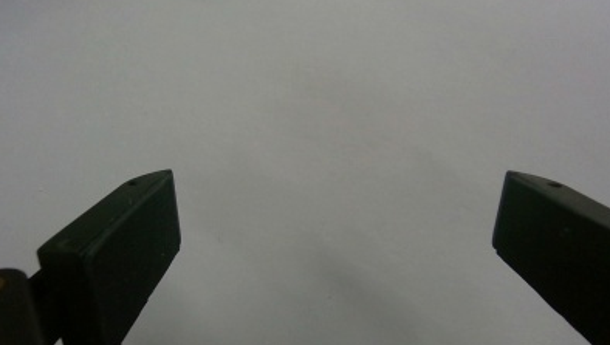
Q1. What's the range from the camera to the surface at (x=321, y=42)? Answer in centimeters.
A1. 23 cm.

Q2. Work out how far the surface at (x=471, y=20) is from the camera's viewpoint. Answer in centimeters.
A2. 24 cm.

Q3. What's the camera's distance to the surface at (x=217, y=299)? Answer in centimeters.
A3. 16 cm.

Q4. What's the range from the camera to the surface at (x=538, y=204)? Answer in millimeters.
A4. 81 mm.

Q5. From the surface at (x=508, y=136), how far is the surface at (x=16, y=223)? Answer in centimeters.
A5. 27 cm.

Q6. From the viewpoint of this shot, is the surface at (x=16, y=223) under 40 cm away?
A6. Yes.

